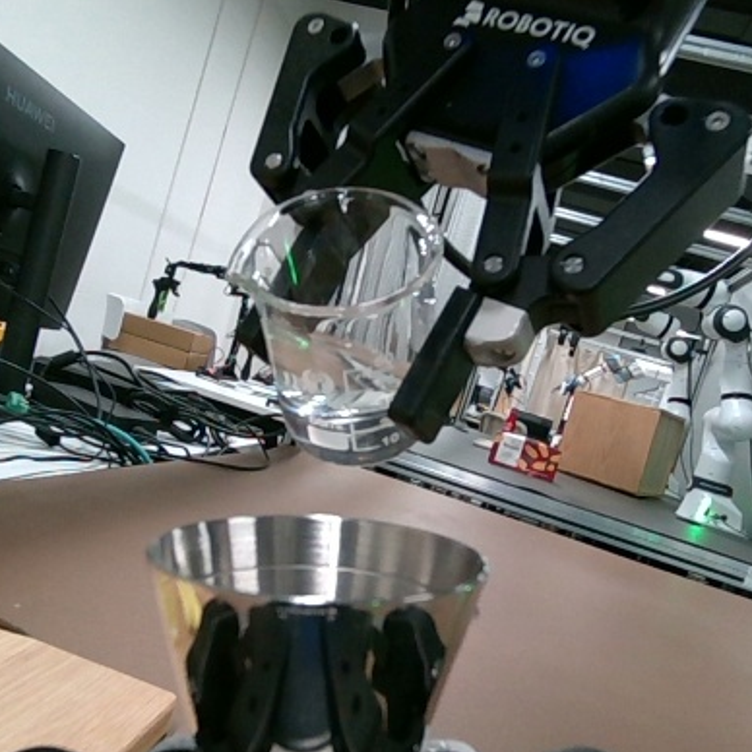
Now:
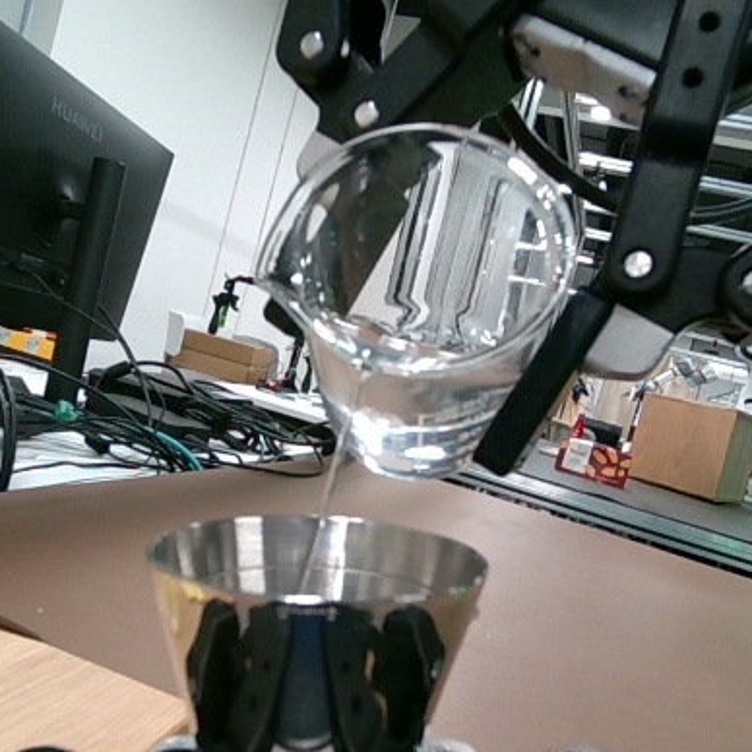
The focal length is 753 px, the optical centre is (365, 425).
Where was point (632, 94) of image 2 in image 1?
moved
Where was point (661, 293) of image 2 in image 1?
moved
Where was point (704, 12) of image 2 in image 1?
moved
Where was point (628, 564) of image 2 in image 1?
[557, 558]
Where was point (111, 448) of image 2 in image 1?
[62, 440]
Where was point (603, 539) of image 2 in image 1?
[532, 533]
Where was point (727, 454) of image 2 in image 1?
[650, 450]
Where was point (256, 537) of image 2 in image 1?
moved
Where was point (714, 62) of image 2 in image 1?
moved
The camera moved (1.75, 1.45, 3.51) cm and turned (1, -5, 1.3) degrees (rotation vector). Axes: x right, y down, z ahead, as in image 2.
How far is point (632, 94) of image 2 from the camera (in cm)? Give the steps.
Match in image 1: it moved, so can't triangulate
Depth ~ 16.4 cm
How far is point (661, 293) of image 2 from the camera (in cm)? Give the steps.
Match in image 1: it moved, so can't triangulate
Depth ~ 15.9 cm
